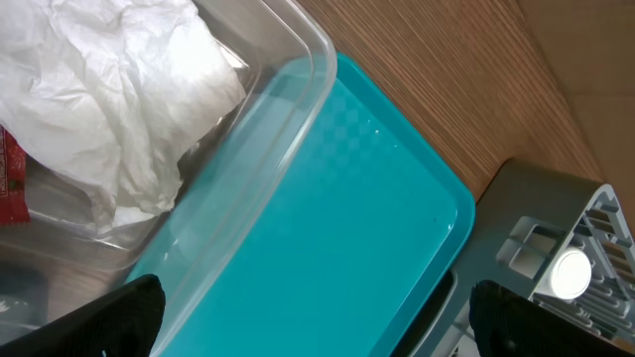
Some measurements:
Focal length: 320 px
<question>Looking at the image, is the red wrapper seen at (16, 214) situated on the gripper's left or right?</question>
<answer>Left</answer>
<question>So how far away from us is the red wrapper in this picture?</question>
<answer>15.8 cm</answer>
